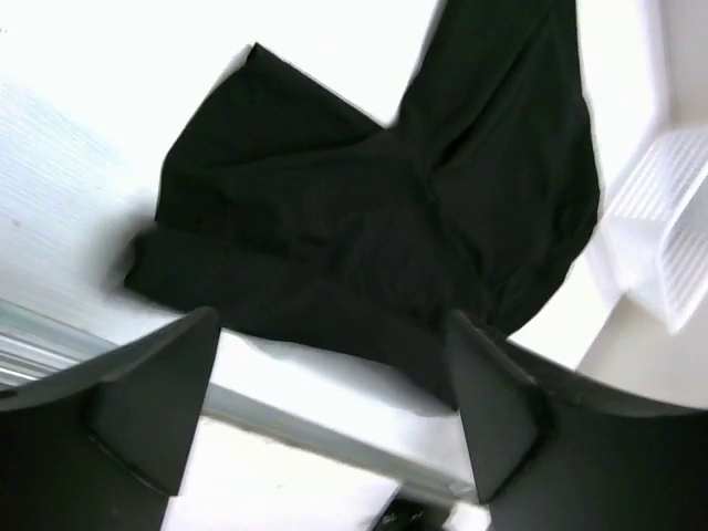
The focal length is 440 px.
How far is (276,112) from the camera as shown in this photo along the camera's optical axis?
0.32 meters

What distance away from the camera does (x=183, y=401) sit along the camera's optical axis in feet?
0.39

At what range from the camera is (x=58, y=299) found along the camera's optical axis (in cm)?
28.3

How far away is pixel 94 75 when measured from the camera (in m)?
0.25

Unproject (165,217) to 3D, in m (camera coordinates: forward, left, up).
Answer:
(0.300, 0.125, 0.036)

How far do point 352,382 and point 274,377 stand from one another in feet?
0.34

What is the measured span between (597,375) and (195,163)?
89.5 cm

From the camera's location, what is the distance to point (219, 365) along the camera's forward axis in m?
0.37

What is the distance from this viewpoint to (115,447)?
86 millimetres

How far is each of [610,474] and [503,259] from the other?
0.51 metres

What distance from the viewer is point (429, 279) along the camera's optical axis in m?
0.48

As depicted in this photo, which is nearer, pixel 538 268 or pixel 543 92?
pixel 543 92

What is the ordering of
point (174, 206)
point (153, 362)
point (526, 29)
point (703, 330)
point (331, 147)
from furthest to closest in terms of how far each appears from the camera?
point (703, 330), point (526, 29), point (331, 147), point (174, 206), point (153, 362)

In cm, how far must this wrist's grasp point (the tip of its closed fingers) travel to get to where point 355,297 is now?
27.7

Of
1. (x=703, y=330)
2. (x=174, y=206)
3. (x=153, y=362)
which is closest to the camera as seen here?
(x=153, y=362)

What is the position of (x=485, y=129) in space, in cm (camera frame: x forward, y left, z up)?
(43.4, -14.0, 14.0)

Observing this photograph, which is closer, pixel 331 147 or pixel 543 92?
pixel 331 147

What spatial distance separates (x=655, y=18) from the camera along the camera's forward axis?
1.863 feet

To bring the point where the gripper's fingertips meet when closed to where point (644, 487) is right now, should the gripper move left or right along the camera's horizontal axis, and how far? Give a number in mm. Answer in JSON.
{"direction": "right", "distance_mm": 43}

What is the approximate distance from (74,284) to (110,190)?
67 mm

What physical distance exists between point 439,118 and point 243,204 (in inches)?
7.90

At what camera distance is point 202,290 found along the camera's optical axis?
0.33 meters

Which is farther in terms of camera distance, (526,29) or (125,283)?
(526,29)

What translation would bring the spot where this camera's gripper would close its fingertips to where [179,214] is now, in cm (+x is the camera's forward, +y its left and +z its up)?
(15.5, 11.1, 5.6)

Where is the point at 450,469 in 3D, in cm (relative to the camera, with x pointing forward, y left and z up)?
(69.3, -16.9, -32.1)

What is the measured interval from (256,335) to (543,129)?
390 mm

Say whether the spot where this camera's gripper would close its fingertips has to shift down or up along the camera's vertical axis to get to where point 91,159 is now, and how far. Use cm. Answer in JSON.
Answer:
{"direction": "up", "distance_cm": 8.4}
